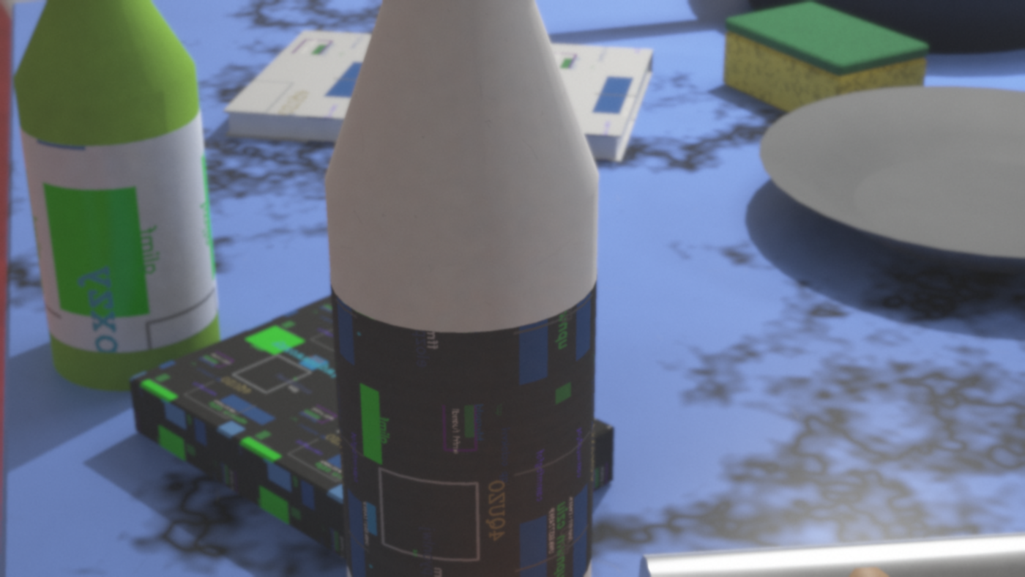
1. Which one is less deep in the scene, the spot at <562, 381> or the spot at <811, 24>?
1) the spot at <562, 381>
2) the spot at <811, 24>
1)
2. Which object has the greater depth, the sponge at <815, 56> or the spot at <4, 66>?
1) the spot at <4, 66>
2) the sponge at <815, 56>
1)
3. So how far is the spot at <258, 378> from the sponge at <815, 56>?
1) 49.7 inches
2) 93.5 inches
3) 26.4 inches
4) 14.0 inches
4)
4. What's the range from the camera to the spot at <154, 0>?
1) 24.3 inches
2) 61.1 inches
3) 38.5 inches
3)
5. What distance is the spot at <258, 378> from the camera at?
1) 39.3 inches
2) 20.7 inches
2)
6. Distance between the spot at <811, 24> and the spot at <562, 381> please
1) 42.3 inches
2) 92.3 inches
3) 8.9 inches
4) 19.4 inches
4)
